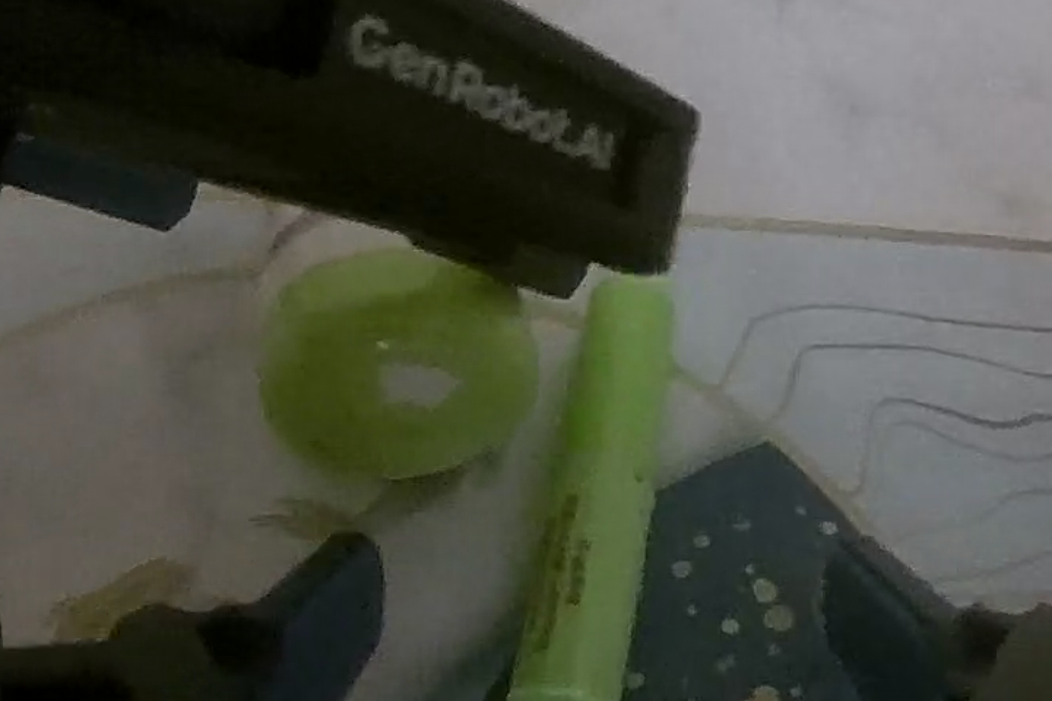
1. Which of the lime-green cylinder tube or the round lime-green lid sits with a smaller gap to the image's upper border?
the round lime-green lid
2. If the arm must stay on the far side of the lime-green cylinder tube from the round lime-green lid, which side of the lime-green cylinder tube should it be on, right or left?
right
